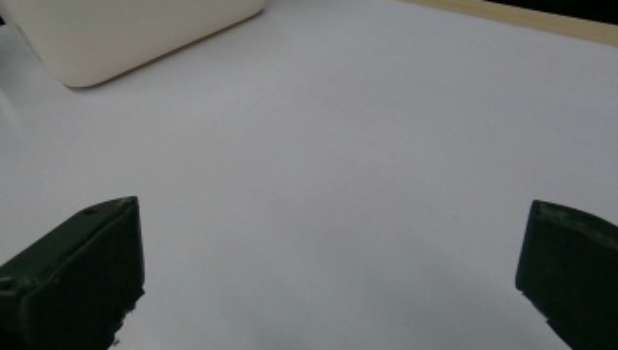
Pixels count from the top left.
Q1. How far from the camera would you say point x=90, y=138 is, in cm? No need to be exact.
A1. Roughly 29 centimeters.

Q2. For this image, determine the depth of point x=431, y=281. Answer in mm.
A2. Roughly 182 millimeters.

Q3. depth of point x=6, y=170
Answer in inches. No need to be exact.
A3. Roughly 11 inches.

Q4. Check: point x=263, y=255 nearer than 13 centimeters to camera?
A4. No.

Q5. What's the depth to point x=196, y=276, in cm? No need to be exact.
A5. Roughly 20 centimeters.

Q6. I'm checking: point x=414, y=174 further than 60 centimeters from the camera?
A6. No.

